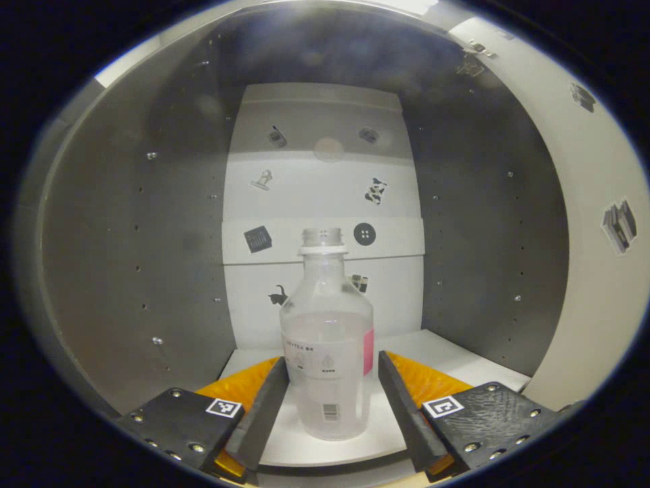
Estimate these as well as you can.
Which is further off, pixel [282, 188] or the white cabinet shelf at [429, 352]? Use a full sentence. Comparing how far pixel [282, 188] and the white cabinet shelf at [429, 352] are from the camera, the farther is pixel [282, 188].
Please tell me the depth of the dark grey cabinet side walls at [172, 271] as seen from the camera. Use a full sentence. The camera is separated from the dark grey cabinet side walls at [172, 271] by 17.1 centimeters.
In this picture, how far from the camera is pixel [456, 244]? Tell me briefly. The photo places pixel [456, 244] at a depth of 29.9 centimeters.
